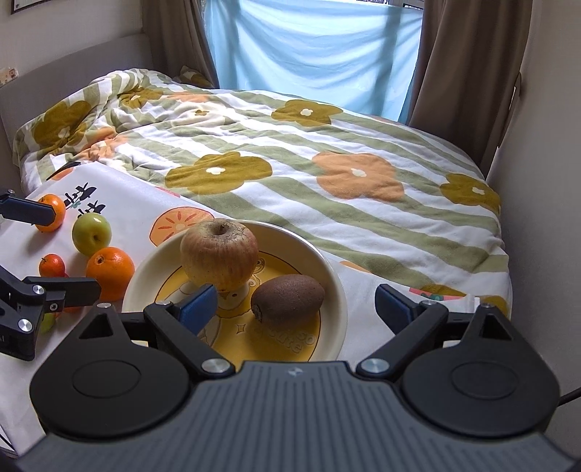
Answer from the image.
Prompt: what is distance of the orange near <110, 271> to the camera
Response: Around 0.217 meters.

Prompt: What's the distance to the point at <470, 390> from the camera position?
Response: Around 0.041 meters.

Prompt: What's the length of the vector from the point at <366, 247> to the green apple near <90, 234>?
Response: Around 0.500 meters.

